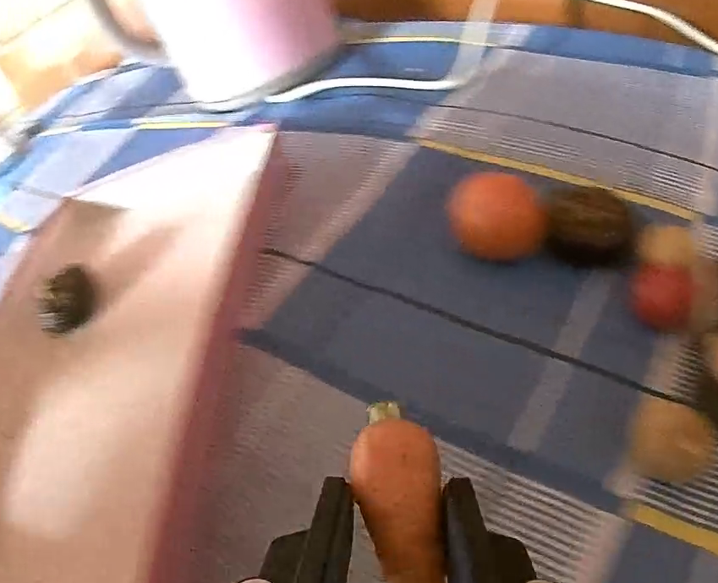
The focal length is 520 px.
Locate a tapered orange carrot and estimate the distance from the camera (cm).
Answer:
(402, 507), 10.3 cm

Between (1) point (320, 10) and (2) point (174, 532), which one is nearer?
(2) point (174, 532)

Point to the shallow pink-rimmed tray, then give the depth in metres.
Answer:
[202, 406], 0.185 metres

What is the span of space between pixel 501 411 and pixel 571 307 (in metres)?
0.056

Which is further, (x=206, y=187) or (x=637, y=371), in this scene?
(x=206, y=187)

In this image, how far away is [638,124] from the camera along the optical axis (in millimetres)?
271

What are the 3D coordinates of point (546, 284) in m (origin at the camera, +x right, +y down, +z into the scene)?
(0.079, -0.004, 0.211)

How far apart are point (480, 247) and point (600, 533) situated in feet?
0.406

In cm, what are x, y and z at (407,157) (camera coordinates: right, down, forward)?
(2.7, -7.8, 29.3)

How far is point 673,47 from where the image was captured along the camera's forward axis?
30.9 centimetres

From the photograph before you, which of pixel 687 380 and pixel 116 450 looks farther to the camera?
pixel 116 450

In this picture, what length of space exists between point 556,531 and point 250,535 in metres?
0.104

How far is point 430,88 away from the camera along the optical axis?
13.57 inches

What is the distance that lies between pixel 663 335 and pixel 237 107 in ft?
1.211

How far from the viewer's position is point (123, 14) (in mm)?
735

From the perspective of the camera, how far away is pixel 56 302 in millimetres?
263

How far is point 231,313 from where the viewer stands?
0.222 m

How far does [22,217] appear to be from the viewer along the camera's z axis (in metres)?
0.465

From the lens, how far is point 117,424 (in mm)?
215
